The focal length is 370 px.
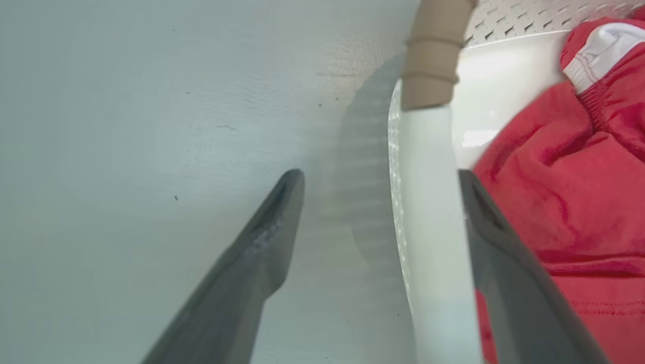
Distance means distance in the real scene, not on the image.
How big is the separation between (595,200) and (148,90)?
0.766ft

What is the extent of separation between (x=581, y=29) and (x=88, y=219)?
0.28m

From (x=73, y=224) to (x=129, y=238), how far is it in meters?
0.03

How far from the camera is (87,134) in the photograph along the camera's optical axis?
0.21m

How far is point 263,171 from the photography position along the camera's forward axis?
21.2 cm

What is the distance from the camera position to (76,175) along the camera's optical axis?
0.21 meters

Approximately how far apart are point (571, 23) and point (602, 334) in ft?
0.52

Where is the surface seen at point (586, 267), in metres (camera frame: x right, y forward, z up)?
(0.124, 0.158, -0.041)

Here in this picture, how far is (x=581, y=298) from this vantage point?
0.15 meters

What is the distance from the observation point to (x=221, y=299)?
7.3 centimetres

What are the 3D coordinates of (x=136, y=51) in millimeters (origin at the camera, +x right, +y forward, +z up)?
(-98, 208, 70)

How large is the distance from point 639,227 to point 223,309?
18.7 cm

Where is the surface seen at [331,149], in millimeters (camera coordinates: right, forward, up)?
(5, 208, 18)

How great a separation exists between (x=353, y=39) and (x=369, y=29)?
1.1 cm

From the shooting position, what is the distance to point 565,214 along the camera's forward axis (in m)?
0.16

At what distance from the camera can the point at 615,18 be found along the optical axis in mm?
161

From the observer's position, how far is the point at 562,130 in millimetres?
173

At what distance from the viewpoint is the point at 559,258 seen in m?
0.16
